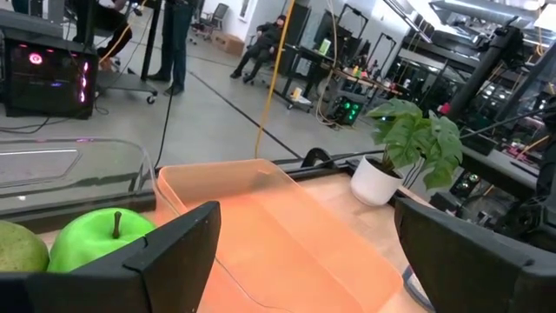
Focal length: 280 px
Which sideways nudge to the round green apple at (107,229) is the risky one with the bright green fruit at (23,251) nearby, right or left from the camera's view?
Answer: left
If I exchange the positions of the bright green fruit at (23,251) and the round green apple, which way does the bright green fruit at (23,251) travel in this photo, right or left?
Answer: right
